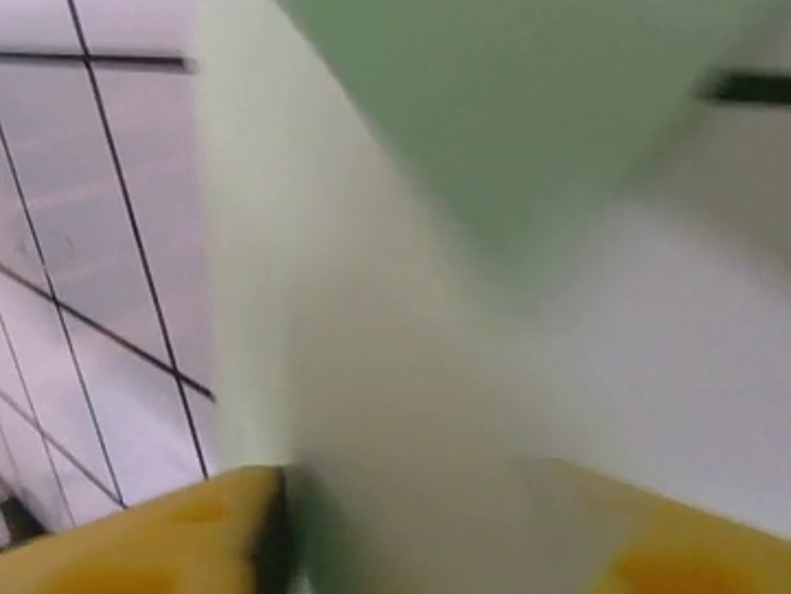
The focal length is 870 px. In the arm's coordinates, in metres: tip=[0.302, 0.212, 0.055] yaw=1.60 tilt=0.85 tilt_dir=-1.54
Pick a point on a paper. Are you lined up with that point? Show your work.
Paper: pixel (553, 25)
Spot straight below the gripper: (652, 323)
Error right in the picture ≈ -0.013 m
Error up in the picture ≈ 0.042 m
Picture right, in the arm's axes = (cos(yaw), sin(yaw)) = (cos(1.60), sin(1.60)) = (-0.029, 1.000)
Picture up, in the arm's axes = (-sin(yaw), cos(yaw)) = (-1.000, -0.029)
Move = error right * picture right + error up * picture up = -0.013 * (-0.029, 1.000) + 0.042 * (-1.000, -0.029) = (-0.042, -0.014) m
Target = tip + move = (0.302, 0.212) + (-0.042, -0.014) = (0.260, 0.198) m
Length of the move = sqrt((-0.042)^2 + (-0.014)^2) = 0.044 m
Lined up (within 0.02 m)? 0.044 >= 0.02, so no
